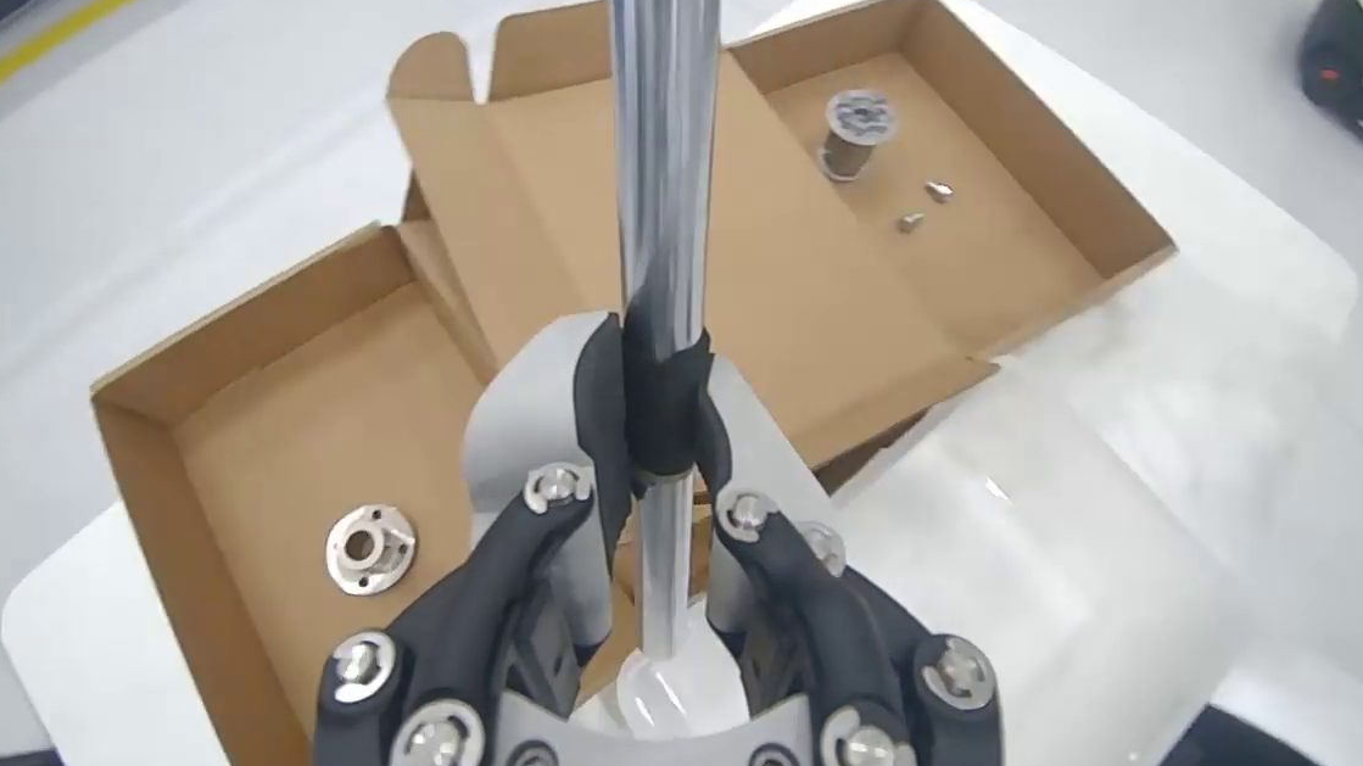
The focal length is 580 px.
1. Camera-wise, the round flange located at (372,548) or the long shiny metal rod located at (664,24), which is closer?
long shiny metal rod
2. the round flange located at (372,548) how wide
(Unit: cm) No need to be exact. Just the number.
6
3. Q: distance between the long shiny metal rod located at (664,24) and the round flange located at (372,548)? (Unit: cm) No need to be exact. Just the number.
38
